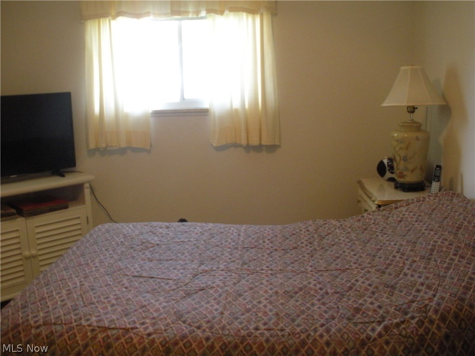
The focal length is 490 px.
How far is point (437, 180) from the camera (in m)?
2.784
